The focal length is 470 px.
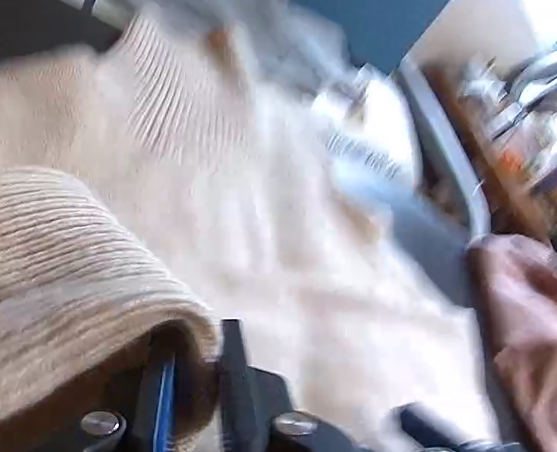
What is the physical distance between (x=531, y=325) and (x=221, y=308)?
0.451 metres

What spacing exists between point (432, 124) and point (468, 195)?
189 millimetres

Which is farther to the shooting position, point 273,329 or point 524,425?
point 524,425

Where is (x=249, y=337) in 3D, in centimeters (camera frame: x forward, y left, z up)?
(20.0, 1.2, -4.9)

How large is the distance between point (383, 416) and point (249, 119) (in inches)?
7.93

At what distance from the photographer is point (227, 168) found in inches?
10.34

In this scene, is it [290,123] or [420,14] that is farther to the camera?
[420,14]

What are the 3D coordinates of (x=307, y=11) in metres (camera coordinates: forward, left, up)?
(0.829, -0.067, 0.407)

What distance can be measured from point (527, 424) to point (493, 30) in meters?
1.249

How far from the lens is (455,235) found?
58.7 cm

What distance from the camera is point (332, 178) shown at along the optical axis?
34.9 cm

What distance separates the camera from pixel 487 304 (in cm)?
52.7

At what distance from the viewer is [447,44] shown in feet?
4.289

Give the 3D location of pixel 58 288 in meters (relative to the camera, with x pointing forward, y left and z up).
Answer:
(0.106, 0.054, -0.016)

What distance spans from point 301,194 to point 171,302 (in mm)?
209

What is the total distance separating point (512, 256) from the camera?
0.560 metres

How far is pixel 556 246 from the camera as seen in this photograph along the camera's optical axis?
1.662 m

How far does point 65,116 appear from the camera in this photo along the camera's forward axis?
18.2 centimetres

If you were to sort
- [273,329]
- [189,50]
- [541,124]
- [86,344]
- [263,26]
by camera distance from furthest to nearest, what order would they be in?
[541,124] > [263,26] > [189,50] > [273,329] > [86,344]

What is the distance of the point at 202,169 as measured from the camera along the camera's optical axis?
243 millimetres

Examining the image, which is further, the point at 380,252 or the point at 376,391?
the point at 380,252

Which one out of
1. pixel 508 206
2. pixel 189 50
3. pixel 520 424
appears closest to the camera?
pixel 189 50

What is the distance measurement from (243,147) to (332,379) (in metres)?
0.148
